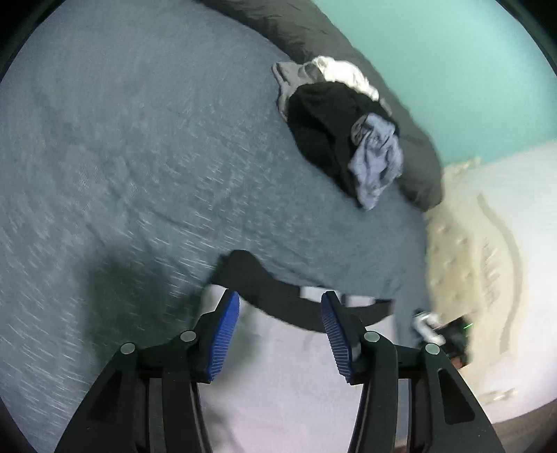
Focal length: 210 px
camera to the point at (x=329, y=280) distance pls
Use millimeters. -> roughly 370mm
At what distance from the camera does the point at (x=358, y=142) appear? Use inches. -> roughly 17in
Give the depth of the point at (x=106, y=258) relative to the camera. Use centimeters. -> roughly 14cm
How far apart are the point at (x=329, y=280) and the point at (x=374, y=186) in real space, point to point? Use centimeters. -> roughly 31cm
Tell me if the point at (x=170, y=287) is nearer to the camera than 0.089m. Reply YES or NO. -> NO
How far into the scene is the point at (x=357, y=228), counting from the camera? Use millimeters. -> roughly 522mm
